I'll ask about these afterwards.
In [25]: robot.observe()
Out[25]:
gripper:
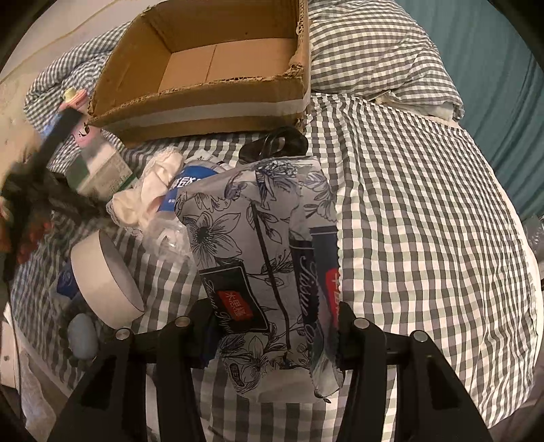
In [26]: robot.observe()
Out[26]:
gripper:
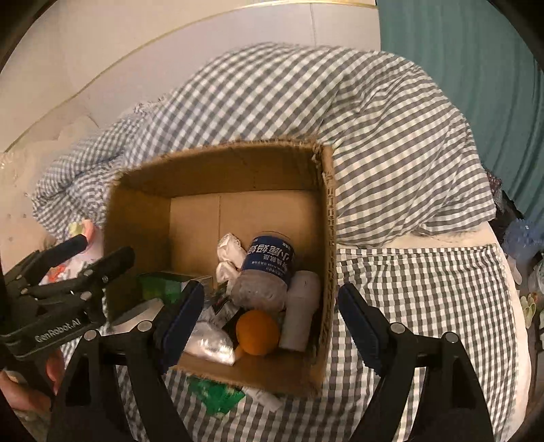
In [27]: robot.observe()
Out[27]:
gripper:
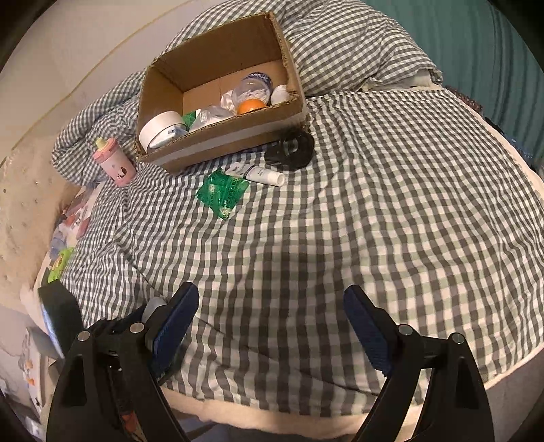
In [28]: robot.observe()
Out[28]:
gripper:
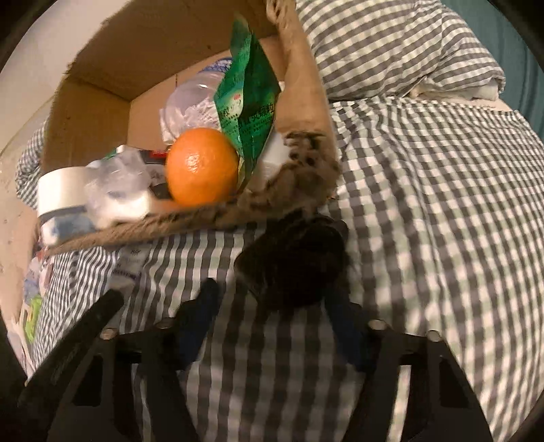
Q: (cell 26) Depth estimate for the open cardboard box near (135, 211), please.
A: Roughly 10.2 inches.
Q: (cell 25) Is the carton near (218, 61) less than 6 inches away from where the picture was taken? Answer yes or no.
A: no
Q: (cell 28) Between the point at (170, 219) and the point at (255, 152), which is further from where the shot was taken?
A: Probably the point at (255, 152).
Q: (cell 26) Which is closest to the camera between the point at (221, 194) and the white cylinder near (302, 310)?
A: The white cylinder near (302, 310) is nearer the lens.
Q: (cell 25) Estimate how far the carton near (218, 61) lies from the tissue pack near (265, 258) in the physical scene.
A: Somewhere around 15.0 inches.
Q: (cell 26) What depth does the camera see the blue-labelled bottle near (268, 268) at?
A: Roughly 8.9 inches from the viewpoint.
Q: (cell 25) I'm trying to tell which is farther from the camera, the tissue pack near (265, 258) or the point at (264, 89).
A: I think the point at (264, 89).
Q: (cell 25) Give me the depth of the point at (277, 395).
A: 3.2 inches, roughly.
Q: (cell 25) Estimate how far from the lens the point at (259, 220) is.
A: Approximately 2.7 inches.
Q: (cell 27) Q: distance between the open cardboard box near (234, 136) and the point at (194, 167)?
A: They're about 5.7 inches apart.
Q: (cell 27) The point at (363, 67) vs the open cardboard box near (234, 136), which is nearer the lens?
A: The open cardboard box near (234, 136) sits closer.
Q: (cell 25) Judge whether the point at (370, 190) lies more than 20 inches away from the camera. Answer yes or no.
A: no
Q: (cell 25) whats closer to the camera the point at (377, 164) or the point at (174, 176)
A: The nearer one is the point at (174, 176).
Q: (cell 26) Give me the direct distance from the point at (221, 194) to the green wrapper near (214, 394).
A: Straight line: 11.9 inches.
